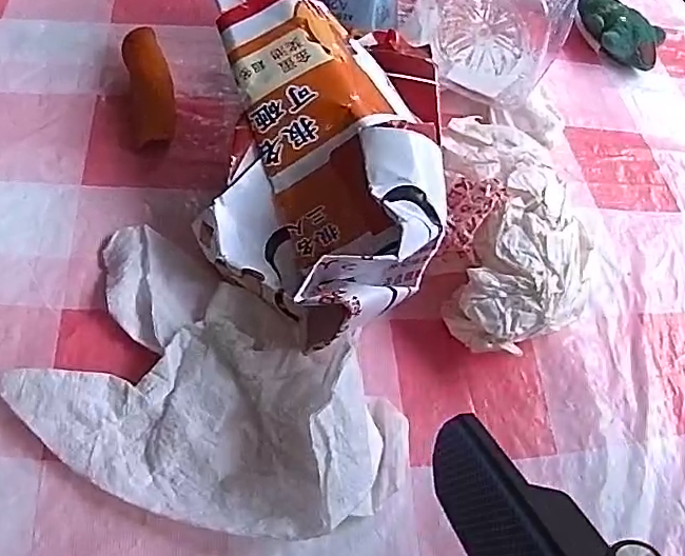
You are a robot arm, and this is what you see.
* **distance camera to point (72, 12) (meters):** 0.288
* **deeper object, point (470, 485) vs point (142, 504):** point (142, 504)
* **point (167, 172) camera range (meters):** 0.245
* **point (109, 540) ↔ point (72, 12) distance (meters):** 0.254
* **viewer distance to point (331, 107) (meters):** 0.210
* **3D dist point (331, 107) to point (167, 172) (meters):** 0.075
* **point (317, 516) camera range (meters):** 0.169
